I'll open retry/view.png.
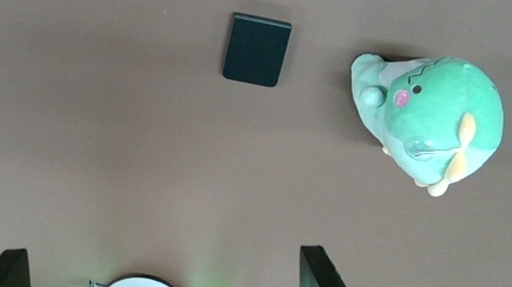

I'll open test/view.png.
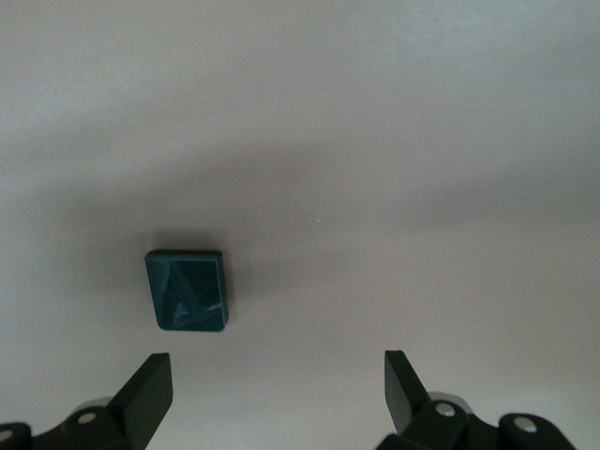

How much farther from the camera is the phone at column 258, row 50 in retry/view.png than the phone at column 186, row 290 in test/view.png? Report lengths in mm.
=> 223mm
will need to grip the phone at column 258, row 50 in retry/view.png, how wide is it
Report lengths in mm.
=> roughly 73mm
